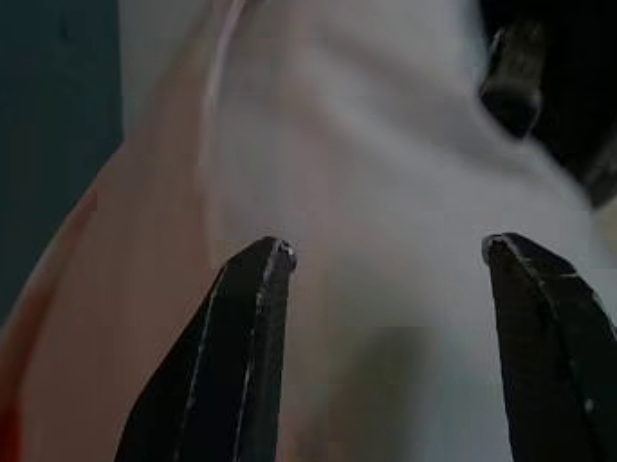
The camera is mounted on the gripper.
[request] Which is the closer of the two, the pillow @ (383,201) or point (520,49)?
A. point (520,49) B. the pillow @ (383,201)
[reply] B
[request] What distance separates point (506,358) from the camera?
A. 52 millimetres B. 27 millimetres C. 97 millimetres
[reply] C
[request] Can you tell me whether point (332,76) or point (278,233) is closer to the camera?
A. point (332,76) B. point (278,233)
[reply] B
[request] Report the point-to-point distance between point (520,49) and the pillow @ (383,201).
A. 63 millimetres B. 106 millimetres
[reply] A
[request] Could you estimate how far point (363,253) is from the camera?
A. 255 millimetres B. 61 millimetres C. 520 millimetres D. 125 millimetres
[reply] D
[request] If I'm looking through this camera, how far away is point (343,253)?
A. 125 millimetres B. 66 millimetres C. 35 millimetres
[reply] A
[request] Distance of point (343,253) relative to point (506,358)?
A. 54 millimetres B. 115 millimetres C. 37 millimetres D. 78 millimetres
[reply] C
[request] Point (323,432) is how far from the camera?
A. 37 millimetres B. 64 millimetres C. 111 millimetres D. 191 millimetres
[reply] C
